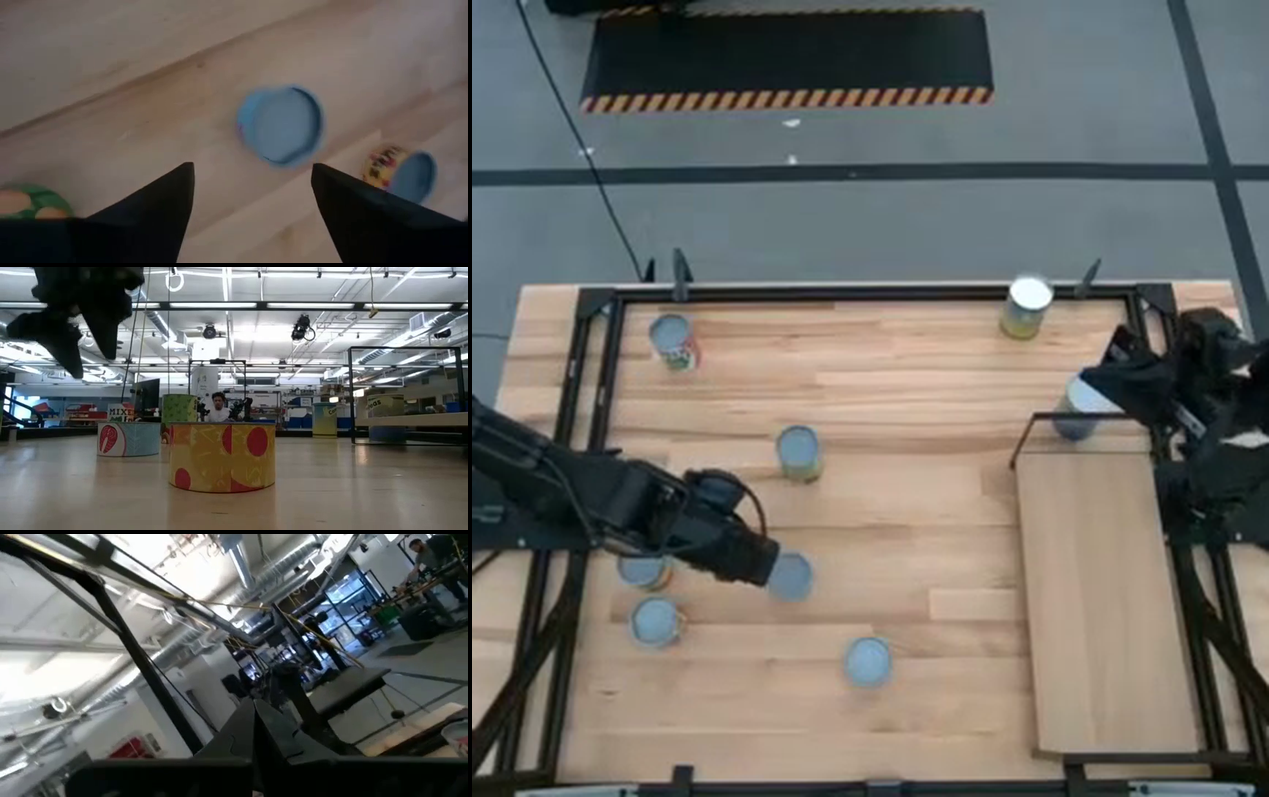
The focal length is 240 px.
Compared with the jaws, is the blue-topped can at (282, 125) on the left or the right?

right

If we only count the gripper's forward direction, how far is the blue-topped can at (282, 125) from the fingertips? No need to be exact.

111 millimeters

